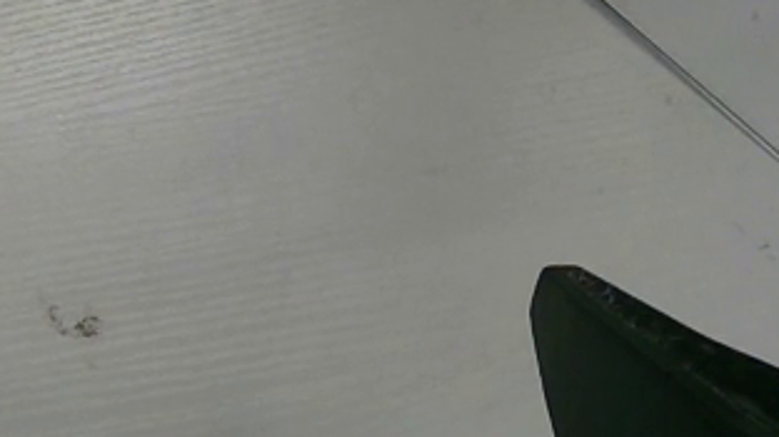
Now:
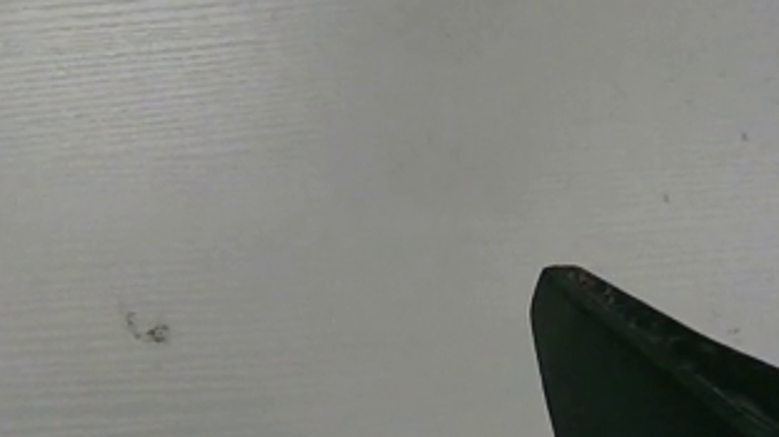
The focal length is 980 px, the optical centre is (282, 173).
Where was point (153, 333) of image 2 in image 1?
[81, 327]
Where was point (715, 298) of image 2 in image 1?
[735, 210]
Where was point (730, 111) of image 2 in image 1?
out of view
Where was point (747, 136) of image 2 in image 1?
[756, 15]
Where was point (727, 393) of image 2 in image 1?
on the gripper
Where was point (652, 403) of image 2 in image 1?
on the gripper
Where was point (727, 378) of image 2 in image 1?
on the gripper
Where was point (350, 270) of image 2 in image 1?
[304, 227]
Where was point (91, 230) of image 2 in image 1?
out of view
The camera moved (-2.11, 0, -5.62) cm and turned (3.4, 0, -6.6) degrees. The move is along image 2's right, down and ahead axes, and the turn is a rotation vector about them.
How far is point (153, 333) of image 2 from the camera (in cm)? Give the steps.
In image 1: (81, 327)
Lens distortion: small
Without the rotation = (81, 327) rotated by (-3.4, 0, 6.6) degrees = (59, 363)
Parallax in x = 59 - 153 = -94 px
Pixels from centre = 59 - 282 = -223 px
Depth = (focal length * move right - pixels from centre * move ahead) / parallax = (980 * (-2.11) - (-223) * (-5.62)) / (-94) = (-2067.8 - 1253.26) / (-94) = -3321.06 / (-94) = 35.3 cm
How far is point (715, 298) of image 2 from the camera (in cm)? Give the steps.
In image 1: (735, 210)
Lens distortion: small
Without the rotation = (735, 210) rotated by (-3.4, 0, 6.6) degrees = (727, 321)
Parallax in y = 321 - 298 = 23 px
Pixels from centre = 321 - 173 = 148 px
Depth = (focal length * move down - pixels from centre * move ahead) / parallax = (980 * 0 - 148 * (-5.62)) / 23 = (0 - (-831.76)) / 23 = 831.76 / 23 = 36.2 cm
